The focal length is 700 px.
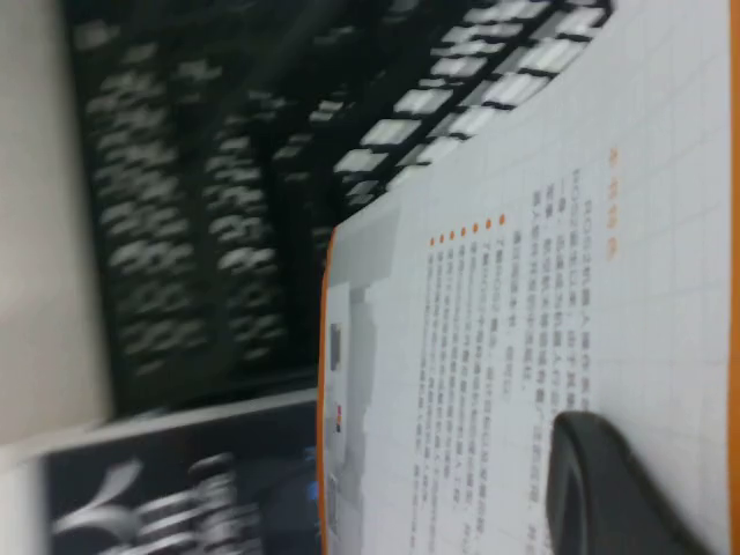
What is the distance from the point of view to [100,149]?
41.8cm

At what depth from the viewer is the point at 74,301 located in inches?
16.09

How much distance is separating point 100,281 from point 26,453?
14.5 cm

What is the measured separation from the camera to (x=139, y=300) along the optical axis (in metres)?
0.402

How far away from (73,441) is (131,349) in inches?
4.41

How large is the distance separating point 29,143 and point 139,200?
0.080 meters

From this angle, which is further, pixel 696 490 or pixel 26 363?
pixel 26 363

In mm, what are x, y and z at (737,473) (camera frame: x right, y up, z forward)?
(49, -25, 93)

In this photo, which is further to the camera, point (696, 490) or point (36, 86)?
point (36, 86)

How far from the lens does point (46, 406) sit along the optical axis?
1.232 feet

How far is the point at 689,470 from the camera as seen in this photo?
91mm

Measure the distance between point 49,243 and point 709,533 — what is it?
1.299 feet

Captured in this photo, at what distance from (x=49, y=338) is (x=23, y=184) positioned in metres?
0.094

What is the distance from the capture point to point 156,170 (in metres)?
0.404

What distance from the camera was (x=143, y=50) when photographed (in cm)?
40.2

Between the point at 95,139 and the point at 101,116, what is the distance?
1.4cm

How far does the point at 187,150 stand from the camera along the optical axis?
0.396m

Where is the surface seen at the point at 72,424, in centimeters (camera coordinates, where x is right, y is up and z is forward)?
(-15.9, -7.5, 38.2)

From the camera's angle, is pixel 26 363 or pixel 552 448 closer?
pixel 552 448

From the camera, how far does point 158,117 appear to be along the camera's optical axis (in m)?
0.403

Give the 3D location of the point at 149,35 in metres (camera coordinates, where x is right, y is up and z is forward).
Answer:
(-0.122, 0.143, 0.399)
